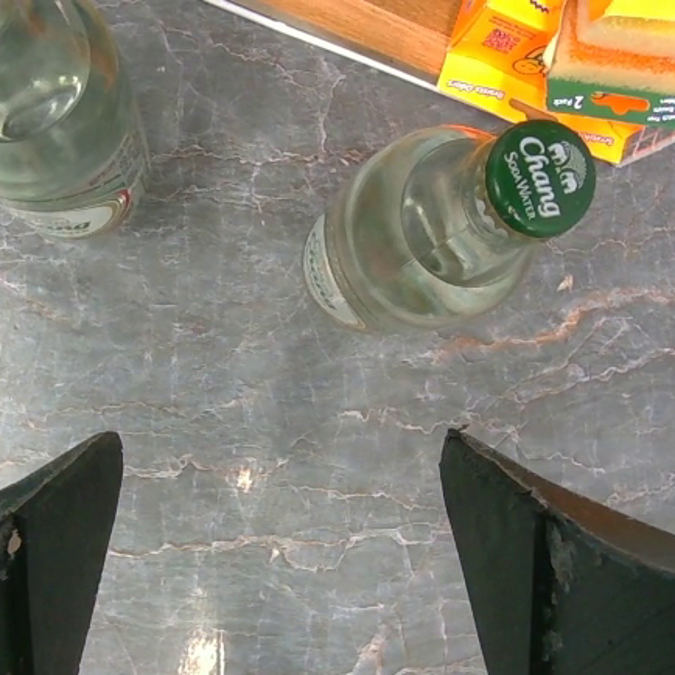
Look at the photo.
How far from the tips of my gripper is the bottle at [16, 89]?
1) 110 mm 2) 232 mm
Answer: 1) 110 mm
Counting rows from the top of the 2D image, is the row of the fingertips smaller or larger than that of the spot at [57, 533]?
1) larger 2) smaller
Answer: 2) smaller
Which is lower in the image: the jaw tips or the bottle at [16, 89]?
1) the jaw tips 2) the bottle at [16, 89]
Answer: 1) the jaw tips
